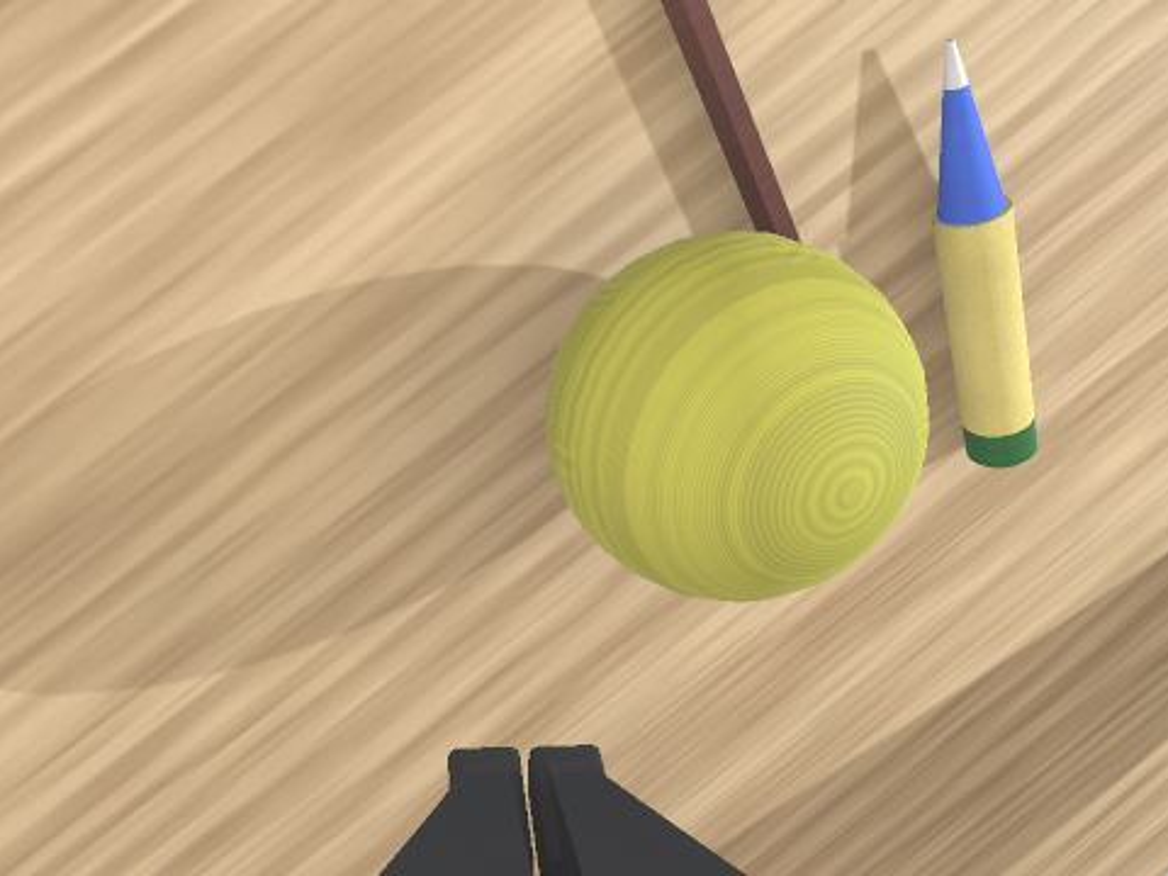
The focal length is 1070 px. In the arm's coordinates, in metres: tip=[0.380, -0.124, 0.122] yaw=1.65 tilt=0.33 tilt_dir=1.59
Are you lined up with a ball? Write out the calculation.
Ball: at (736, 417)
Spot straight below the gripper: (303, 427)
Gap right in the picture: about 0.054 m
Gap up in the picture: about 0.017 m
Picture right, in the arm's axes = (cos(yaw), sin(yaw)) = (cos(1.65), sin(1.65)) = (-0.079, 0.997)
Picture up, in the arm's axes = (-sin(yaw), cos(yaw)) = (-0.997, -0.079)
Move = gap right * picture right + gap up * picture up = 0.054 * (-0.079, 0.997) + 0.017 * (-0.997, -0.079) = (-0.021, 0.052) m
Goal = tip + move = (0.380, -0.124) + (-0.021, 0.052) = (0.359, -0.072) m
Length of the move = sqrt((-0.021)^2 + 0.052^2) = 0.056 m
Lined up (within 0.02 m)? 0.056 >= 0.02, so no
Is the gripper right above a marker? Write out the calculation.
Marker: at (981, 285)
Spot straight below the gripper: (303, 427)
Gap right in the picture: about 0.148 m
Gap up in the picture: about 0.015 m
Picture right, in the arm's axes = (cos(yaw), sin(yaw)) = (cos(1.65), sin(1.65)) = (-0.079, 0.997)
Picture up, in the arm's axes = (-sin(yaw), cos(yaw)) = (-0.997, -0.079)
Move = gap right * picture right + gap up * picture up = 0.148 * (-0.079, 0.997) + 0.015 * (-0.997, -0.079) = (-0.027, 0.146) m
Goal = tip + move = (0.380, -0.124) + (-0.027, 0.146) = (0.353, 0.022) m
Length of the move = sqrt((-0.027)^2 + 0.146^2) = 0.148 m
Lined up (within 0.02 m)? 0.148 >= 0.02, so no
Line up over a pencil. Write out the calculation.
Pencil: at (731, 115)
Spot straight below the gripper: (303, 427)
Gap right in the picture: about 0.083 m
Gap up in the picture: about 0.054 m
Picture right, in the arm's axes = (cos(yaw), sin(yaw)) = (cos(1.65), sin(1.65)) = (-0.079, 0.997)
Picture up, in the arm's axes = (-sin(yaw), cos(yaw)) = (-0.997, -0.079)
Move = gap right * picture right + gap up * picture up = 0.083 * (-0.079, 0.997) + 0.054 * (-0.997, -0.079) = (-0.060, 0.078) m
Goal = tip + move = (0.380, -0.124) + (-0.060, 0.078) = (0.320, -0.046) m
Length of the move = sqrt((-0.060)^2 + 0.078^2) = 0.098 m
Already lined up (within 0.02 m)? 0.098 >= 0.02, so no
